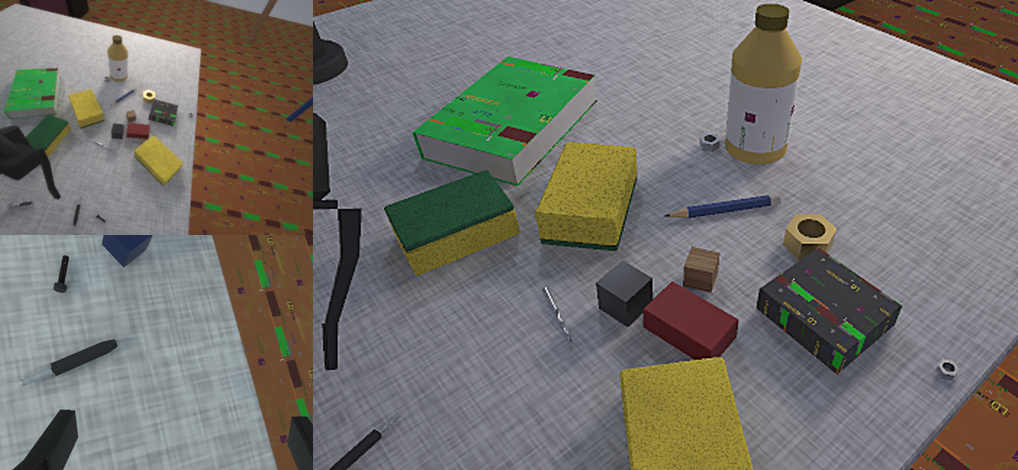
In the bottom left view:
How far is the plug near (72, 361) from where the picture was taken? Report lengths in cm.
19.1
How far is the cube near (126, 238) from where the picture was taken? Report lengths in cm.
20.0
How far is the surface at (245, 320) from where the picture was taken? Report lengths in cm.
133.2
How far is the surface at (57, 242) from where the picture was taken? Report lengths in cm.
21.1
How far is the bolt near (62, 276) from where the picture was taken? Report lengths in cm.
20.2
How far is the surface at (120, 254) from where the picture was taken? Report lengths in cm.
20.9
